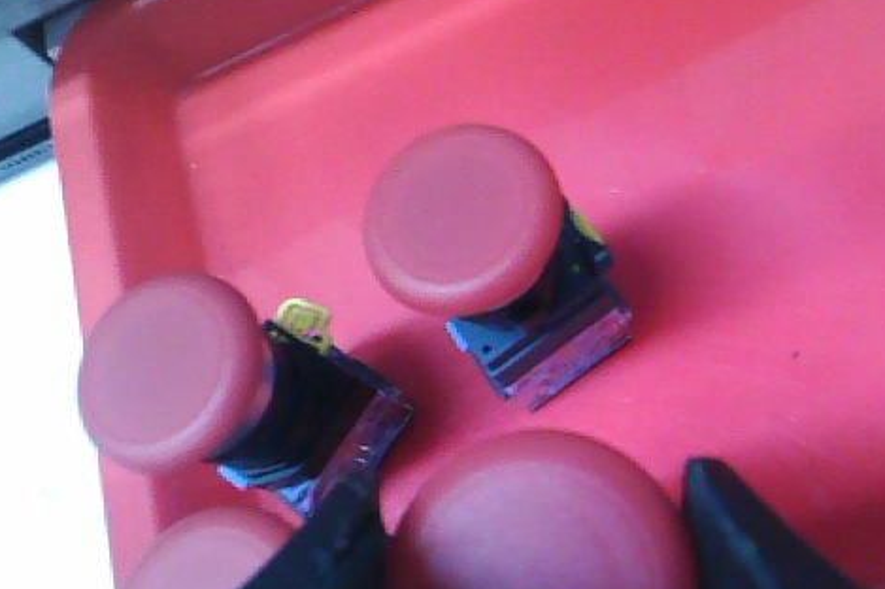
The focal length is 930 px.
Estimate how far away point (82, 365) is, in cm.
18.0
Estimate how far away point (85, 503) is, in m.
0.259
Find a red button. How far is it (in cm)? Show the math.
Pixel: (465, 210)
Edges: (432, 312), (494, 127)
Apparent size = √((494 - 432)² + (312 - 127)²) = 195 px
Actual size ≈ 3.7 cm
Depth = focal length × actual size / apparent size = 930 × 3.7 / 195 = 17.6 cm
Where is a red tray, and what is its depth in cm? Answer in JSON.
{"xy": [829, 87], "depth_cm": 24.6}
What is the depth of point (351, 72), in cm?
28.8
